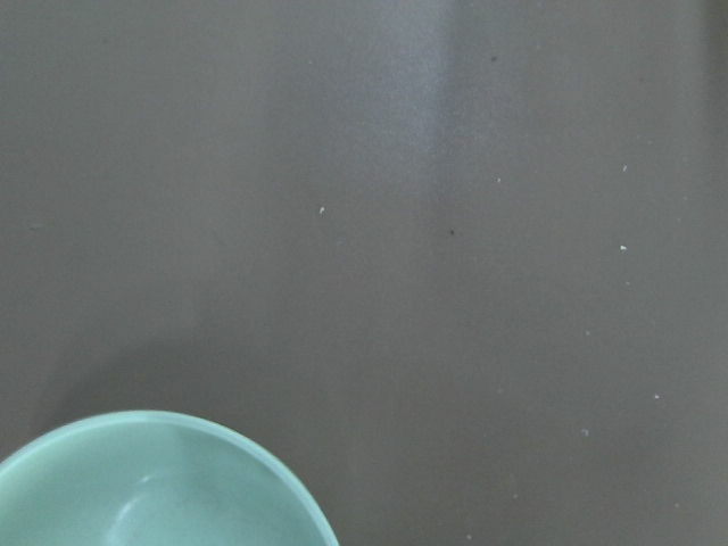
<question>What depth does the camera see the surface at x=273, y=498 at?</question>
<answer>The surface at x=273, y=498 has a depth from the camera of 7 inches.</answer>
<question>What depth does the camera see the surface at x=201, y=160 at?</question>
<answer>The surface at x=201, y=160 has a depth from the camera of 9 inches.</answer>
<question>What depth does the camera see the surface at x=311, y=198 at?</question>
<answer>The surface at x=311, y=198 has a depth from the camera of 9 inches.</answer>
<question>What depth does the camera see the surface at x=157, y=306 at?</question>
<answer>The surface at x=157, y=306 has a depth from the camera of 9 inches.</answer>
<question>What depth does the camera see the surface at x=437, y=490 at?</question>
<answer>The surface at x=437, y=490 has a depth from the camera of 8 inches.</answer>
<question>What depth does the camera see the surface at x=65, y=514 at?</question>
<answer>The surface at x=65, y=514 has a depth from the camera of 7 inches.</answer>
